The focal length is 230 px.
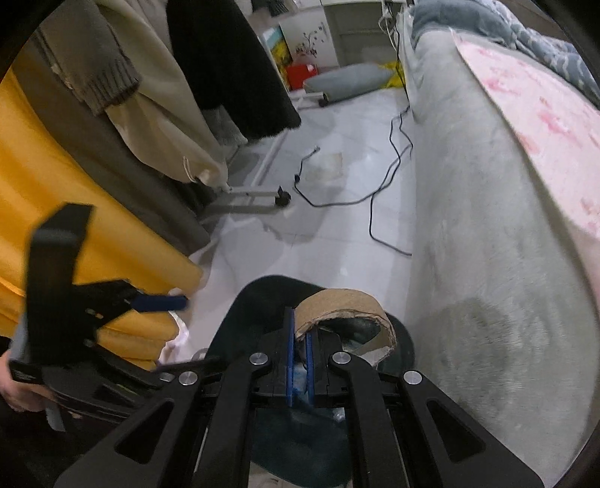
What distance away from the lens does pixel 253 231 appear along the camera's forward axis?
697 millimetres

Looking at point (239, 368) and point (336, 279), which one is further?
point (336, 279)

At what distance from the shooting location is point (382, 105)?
0.864 metres

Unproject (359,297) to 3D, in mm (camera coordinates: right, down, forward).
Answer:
(29, 21, 107)

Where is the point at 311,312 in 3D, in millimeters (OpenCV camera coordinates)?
(5, 27, 101)

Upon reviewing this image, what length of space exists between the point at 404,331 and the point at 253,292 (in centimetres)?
18.3

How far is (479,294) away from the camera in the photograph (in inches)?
4.66

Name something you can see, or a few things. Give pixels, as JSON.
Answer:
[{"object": "torn cardboard ring", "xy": [348, 304]}]

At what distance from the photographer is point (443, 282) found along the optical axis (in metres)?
0.177

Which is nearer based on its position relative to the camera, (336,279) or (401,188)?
(336,279)

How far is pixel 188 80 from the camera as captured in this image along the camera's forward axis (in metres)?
0.338

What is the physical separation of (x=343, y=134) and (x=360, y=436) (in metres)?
0.941

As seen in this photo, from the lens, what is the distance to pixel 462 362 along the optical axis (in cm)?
10.7

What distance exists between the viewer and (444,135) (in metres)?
0.238

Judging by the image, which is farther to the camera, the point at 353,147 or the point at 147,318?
the point at 353,147

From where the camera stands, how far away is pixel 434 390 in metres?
0.056

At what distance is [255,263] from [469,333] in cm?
57.7

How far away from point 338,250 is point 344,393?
0.533 m
